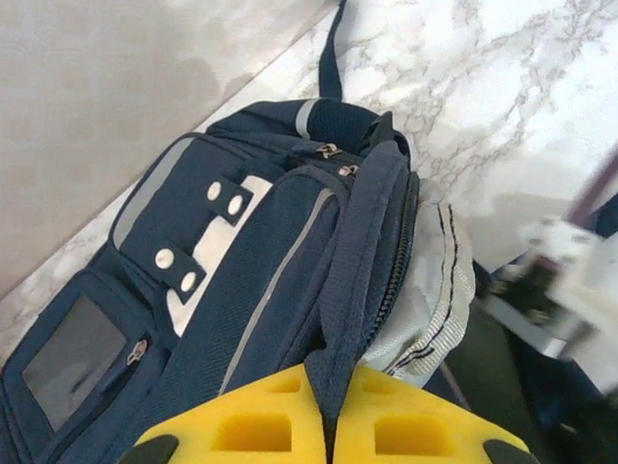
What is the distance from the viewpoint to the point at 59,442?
0.34 m

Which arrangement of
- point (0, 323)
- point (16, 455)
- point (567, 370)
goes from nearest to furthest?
point (567, 370) → point (16, 455) → point (0, 323)

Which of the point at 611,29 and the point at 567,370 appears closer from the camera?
the point at 567,370

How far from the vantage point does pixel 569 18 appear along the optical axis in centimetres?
41.8

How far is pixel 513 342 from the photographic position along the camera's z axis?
260mm

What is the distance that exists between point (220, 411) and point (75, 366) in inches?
13.42

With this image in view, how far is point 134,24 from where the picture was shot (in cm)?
39.5

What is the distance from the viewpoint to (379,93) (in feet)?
1.47

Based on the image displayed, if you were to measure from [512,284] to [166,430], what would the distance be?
0.17 metres

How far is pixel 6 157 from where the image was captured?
15.73 inches

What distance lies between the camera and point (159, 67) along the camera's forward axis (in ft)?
1.43

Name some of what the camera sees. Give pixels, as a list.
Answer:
- student bag (224, 261)

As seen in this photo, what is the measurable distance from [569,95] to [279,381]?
1.341 feet

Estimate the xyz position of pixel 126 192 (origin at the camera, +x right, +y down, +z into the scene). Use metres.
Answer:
(-0.193, -0.041, 0.493)

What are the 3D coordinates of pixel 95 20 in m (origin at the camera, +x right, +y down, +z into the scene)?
(-0.170, -0.168, 0.374)

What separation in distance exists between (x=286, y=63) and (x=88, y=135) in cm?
21.3

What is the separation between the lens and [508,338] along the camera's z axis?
0.858 feet

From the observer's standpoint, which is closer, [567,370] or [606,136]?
[567,370]
